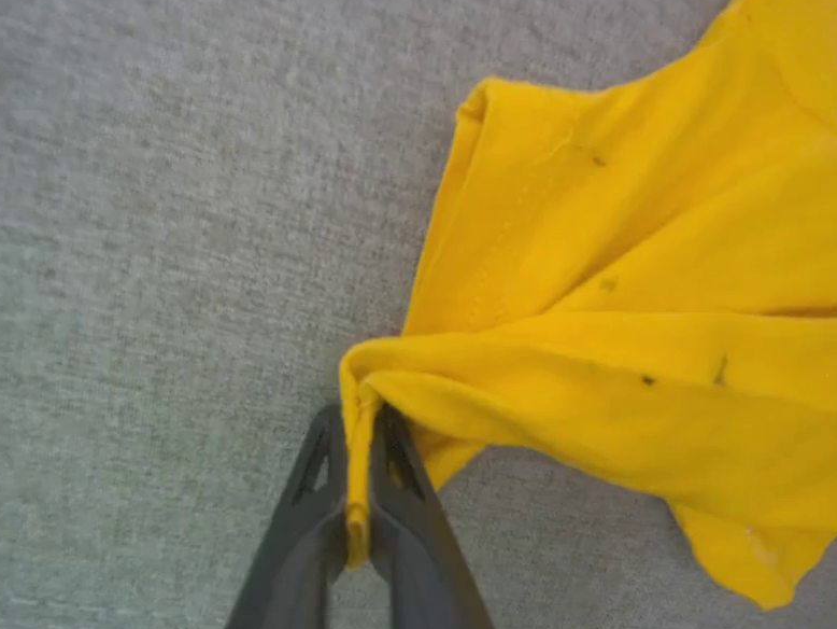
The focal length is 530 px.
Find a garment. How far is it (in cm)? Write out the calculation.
Position in the image: (742, 290)
Edges: (705, 35), (705, 568)
Apparent size = 568 − 35 = 533 px
Physical size ≈ 11.6 cm
Depth = focal length × physical size / apparent size = 530 × 11.6 / 533 = 11.5 cm
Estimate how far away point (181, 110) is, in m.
0.09
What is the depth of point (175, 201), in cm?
8.8
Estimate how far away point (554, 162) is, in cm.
9.7
